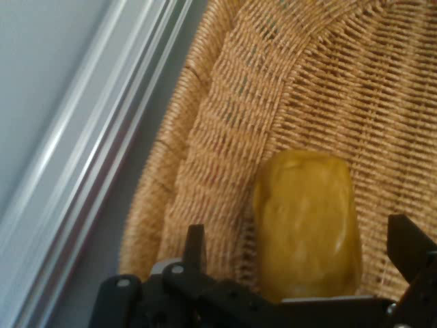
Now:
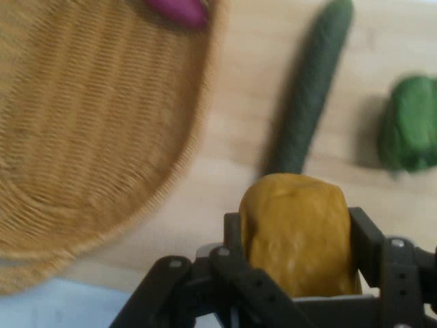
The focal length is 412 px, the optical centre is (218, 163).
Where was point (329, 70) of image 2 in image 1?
out of view
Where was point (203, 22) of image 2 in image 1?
out of view
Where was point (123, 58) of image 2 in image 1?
out of view
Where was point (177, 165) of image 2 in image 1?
out of view
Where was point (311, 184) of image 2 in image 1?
moved
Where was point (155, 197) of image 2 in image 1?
out of view
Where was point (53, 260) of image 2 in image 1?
out of view
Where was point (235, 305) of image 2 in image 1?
on the gripper
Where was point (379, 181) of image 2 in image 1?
out of view
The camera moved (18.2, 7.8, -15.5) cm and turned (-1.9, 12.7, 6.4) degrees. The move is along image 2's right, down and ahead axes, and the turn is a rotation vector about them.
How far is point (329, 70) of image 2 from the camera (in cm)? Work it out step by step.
Match in image 1: out of view, so can't triangulate
Estimated depth ≈ 38.9 cm
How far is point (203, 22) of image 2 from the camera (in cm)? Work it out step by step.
Match in image 1: out of view, so can't triangulate
Estimated depth ≈ 42.2 cm
